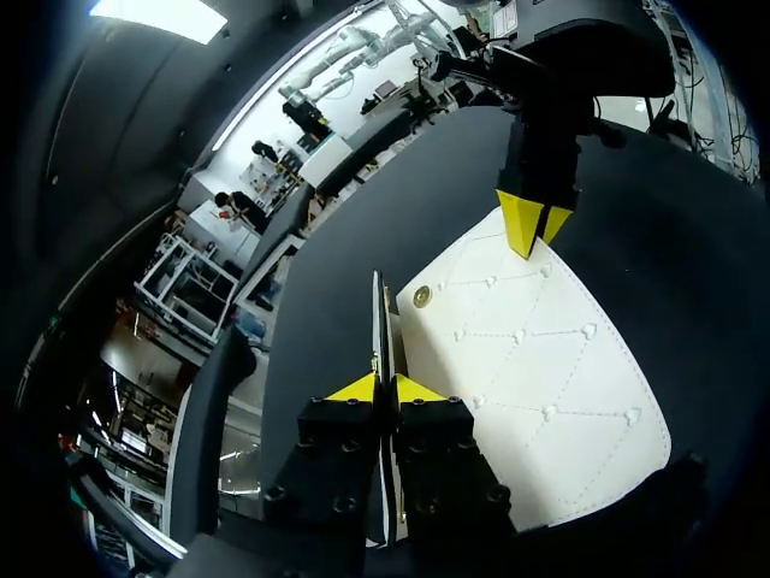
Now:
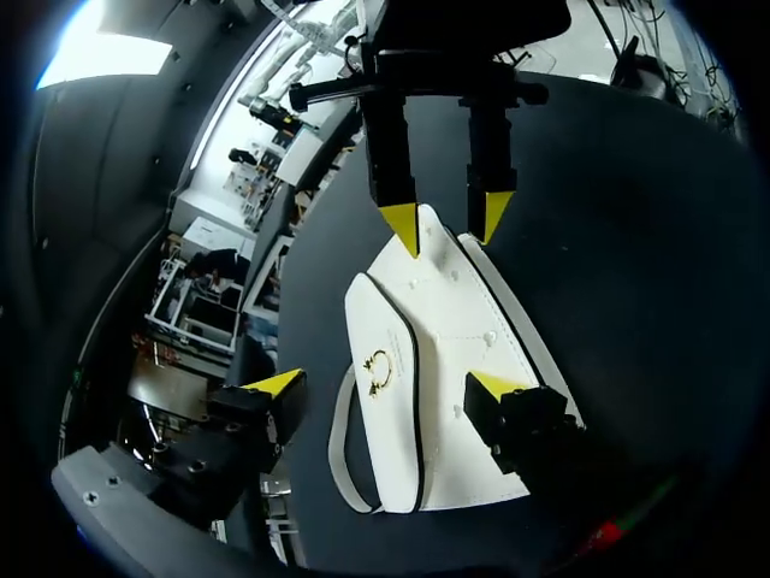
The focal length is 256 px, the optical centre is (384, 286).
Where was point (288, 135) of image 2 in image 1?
[314, 140]
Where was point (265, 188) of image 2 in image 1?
[280, 187]
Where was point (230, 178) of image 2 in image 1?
[248, 170]
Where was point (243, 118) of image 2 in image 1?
[274, 113]
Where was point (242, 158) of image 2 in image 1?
[264, 152]
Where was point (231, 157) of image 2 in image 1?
[254, 148]
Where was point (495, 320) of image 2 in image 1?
[590, 322]
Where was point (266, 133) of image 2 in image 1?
[293, 133]
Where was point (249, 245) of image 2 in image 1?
[252, 240]
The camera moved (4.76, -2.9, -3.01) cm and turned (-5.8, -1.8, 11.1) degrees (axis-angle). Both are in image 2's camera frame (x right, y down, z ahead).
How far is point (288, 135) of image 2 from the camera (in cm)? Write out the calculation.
Match in image 1: (314, 140)
Lens distortion: too large to triangulate
Estimated depth ≈ 443.5 cm
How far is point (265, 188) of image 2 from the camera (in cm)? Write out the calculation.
Match in image 1: (280, 187)
Lens distortion: too large to triangulate
Estimated depth ≈ 516.4 cm
